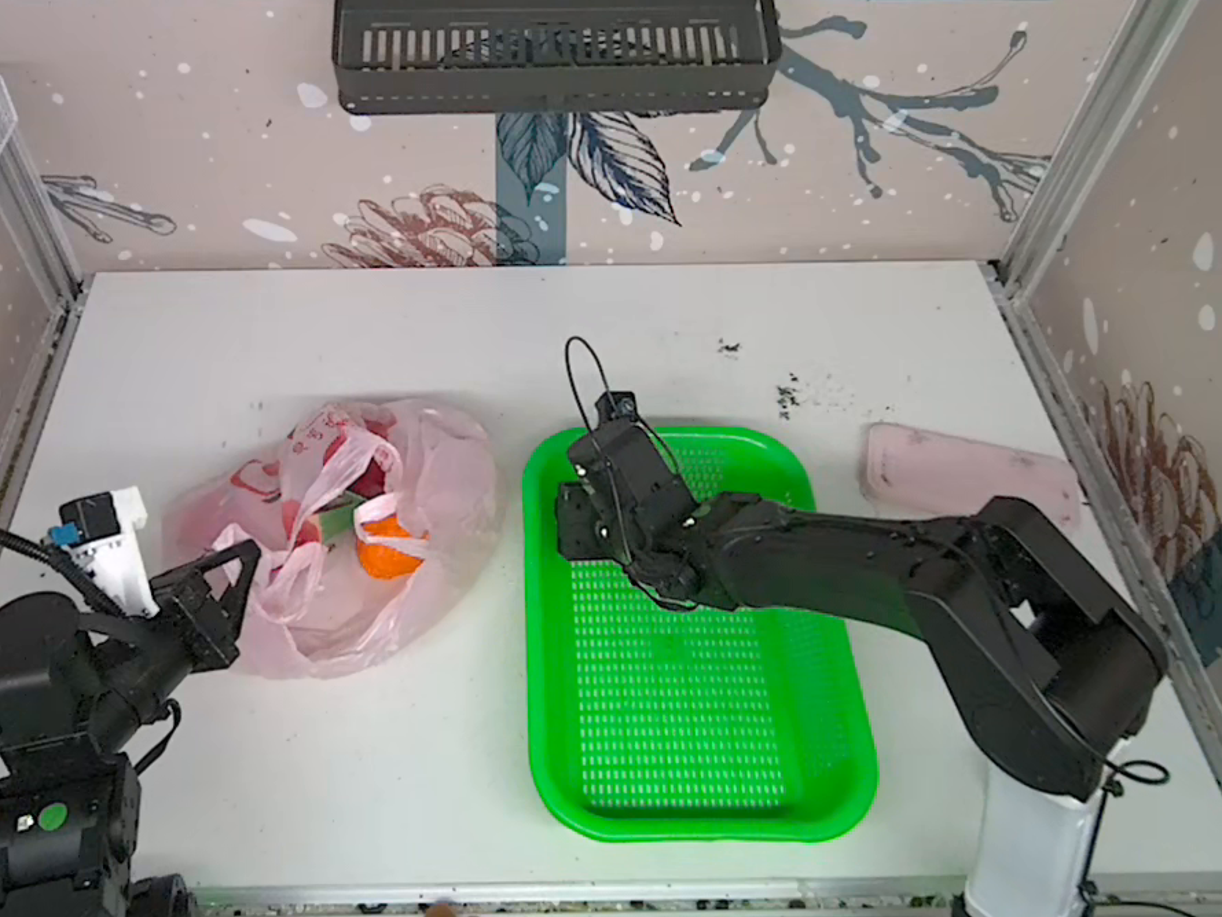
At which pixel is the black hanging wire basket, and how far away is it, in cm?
(408, 39), 97.4 cm
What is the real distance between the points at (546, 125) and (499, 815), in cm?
72.7
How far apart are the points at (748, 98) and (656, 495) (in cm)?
41.3
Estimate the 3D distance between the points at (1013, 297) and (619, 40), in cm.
63.0
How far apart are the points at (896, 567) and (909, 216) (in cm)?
80.7
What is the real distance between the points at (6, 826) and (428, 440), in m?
0.45
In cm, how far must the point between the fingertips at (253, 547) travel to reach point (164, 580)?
8.6
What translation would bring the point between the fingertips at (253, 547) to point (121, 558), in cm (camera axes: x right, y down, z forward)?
-6.7, -1.0, -9.2
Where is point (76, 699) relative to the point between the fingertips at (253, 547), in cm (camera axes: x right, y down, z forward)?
-6.4, 5.7, -17.4
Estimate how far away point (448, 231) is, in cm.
125.6
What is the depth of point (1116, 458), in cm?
109.6
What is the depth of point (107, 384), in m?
1.16
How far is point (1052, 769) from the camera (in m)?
0.50
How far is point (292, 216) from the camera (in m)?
1.24
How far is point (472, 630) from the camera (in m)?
0.94
